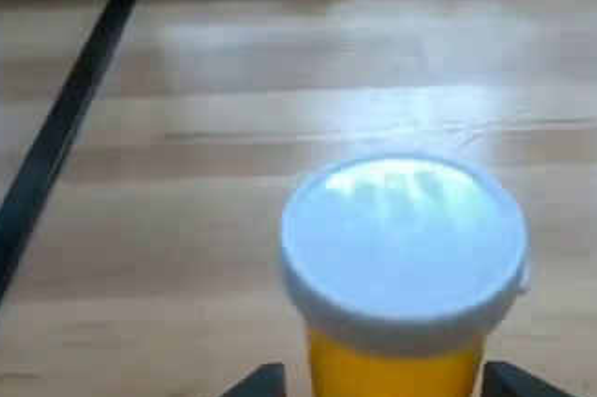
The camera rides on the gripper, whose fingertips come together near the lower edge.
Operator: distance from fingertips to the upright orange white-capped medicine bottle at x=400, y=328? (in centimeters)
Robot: Something like 4.9 centimeters.
